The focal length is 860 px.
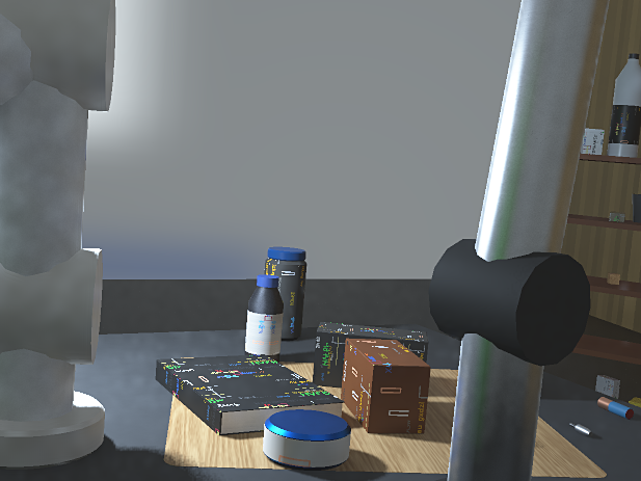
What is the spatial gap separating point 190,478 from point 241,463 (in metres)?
0.060

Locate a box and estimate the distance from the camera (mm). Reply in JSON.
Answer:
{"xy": [385, 385], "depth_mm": 925}

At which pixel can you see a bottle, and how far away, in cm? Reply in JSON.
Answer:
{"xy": [265, 319], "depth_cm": 117.2}

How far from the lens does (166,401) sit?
98.6cm

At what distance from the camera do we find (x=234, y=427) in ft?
2.928

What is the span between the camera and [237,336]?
135.0 cm

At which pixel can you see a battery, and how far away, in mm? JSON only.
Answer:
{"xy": [615, 407], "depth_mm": 1074}

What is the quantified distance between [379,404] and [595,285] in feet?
5.915

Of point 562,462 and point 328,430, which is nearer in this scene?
point 328,430

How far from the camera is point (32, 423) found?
0.775 meters

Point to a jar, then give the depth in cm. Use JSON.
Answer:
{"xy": [289, 286], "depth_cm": 132.5}

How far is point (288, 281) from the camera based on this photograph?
1.324 metres

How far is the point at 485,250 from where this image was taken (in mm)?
644

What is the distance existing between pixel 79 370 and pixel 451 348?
59.6 centimetres

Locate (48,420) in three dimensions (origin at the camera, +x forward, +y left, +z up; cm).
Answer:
(78.7, 24.8, -16.4)

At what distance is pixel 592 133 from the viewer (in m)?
2.553

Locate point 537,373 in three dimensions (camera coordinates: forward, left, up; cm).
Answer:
(64.5, -16.4, -10.0)

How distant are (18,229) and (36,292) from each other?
58mm

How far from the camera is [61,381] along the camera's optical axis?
0.795 m
